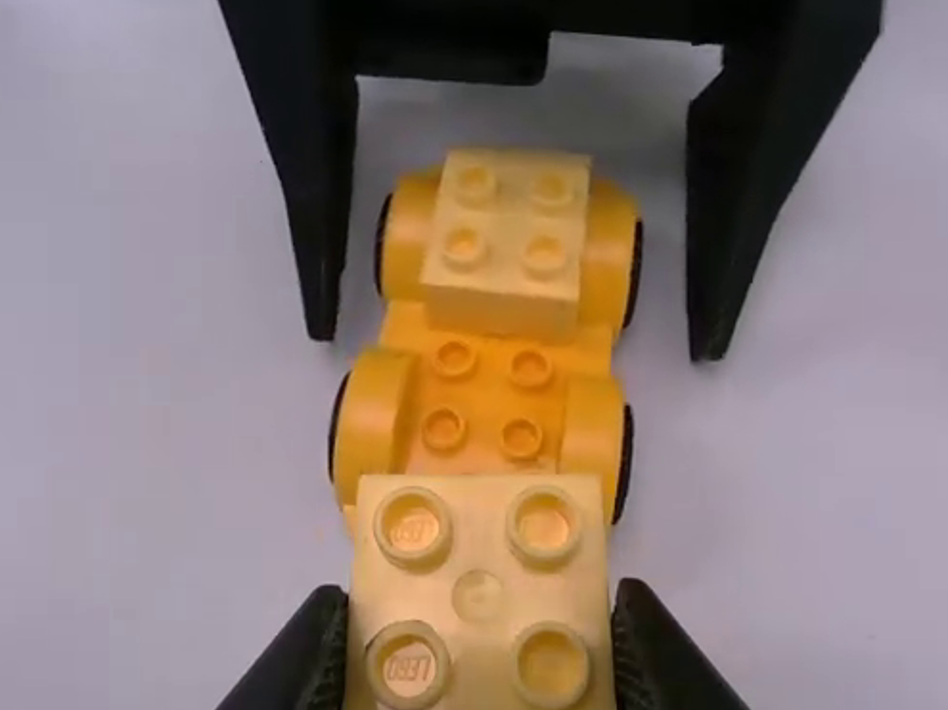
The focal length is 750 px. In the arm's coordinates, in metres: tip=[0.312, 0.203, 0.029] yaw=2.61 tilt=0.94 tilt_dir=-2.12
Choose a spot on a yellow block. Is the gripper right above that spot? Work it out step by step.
Yellow block: at (479, 678)
Spot straight below the gripper: (484, 628)
Offset right in the image ≈ -0.001 m
Offset up in the image ≈ -0.006 m
Image right, in the arm's axes = (cos(yaw), sin(yaw)) = (cos(2.61), sin(2.61)) = (-0.862, 0.507)
Image up, in the arm's axes = (-sin(yaw), cos(yaw)) = (-0.507, -0.862)
Move = offset right * image right + offset up * image up = -0.001 * (-0.862, 0.507) + (-0.006) * (-0.507, -0.862) = (0.004, 0.005) m
Goal = tip + move = (0.312, 0.203) + (0.004, 0.005) = (0.316, 0.208) m
Distance to move = sqrt(0.004^2 + 0.005^2) = 0.006 m
Lined up (within 0.02 m)? 0.006 < 0.02, so yes
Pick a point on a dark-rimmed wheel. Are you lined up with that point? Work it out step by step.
Dark-rimmed wheel: at (627, 416)
Spot straight below the gripper: (484, 628)
Offset right in the image ≈ 0.029 m
Offset up in the image ≈ 0.047 m
Image right, in the arm's axes = (cos(yaw), sin(yaw)) = (cos(2.61), sin(2.61)) = (-0.862, 0.507)
Image up, in the arm's axes = (-sin(yaw), cos(yaw)) = (-0.507, -0.862)
Move = offset right * image right + offset up * image up = 0.029 * (-0.862, 0.507) + 0.047 * (-0.507, -0.862) = (-0.049, -0.026) m
Goal = tip + move = (0.312, 0.203) + (-0.049, -0.026) = (0.263, 0.177) m
Distance to move = sqrt((-0.049)^2 + (-0.026)^2) = 0.055 m
Lined up (within 0.02 m)? 0.055 >= 0.02, so no
